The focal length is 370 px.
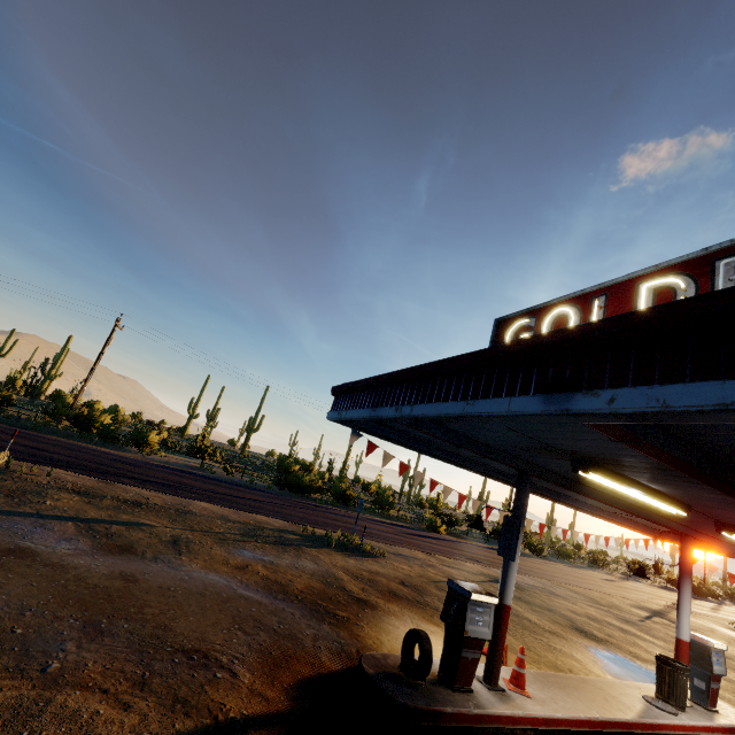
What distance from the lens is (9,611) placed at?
4.95 meters

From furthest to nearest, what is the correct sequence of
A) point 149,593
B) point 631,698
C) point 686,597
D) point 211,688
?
1. point 686,597
2. point 631,698
3. point 149,593
4. point 211,688

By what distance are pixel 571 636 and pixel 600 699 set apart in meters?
5.39

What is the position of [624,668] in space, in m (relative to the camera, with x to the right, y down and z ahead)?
(7.62, 8.95, 10.91)

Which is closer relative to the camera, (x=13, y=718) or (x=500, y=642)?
(x=13, y=718)

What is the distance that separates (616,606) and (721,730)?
1364 centimetres

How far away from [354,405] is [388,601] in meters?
6.16

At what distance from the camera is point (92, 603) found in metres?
5.71

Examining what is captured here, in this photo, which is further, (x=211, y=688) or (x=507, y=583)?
(x=507, y=583)

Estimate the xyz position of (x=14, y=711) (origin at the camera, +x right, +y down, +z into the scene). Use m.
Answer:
(-3.39, 3.30, 3.53)

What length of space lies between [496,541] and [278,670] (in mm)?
38337

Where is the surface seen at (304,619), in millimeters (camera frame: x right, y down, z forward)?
(-1272, 5123, 7469)

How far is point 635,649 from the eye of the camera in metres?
13.2

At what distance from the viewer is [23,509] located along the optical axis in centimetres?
853

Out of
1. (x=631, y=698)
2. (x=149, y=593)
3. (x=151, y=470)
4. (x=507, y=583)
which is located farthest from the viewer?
(x=151, y=470)

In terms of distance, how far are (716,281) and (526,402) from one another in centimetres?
309

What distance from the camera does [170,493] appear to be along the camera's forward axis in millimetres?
14227

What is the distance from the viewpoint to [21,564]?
20.4 ft

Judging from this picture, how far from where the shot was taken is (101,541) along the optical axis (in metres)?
8.13

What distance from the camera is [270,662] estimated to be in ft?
18.7

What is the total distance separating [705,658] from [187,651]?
482 inches

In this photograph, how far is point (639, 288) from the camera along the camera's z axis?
17.1 feet

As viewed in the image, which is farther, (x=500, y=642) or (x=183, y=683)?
(x=500, y=642)
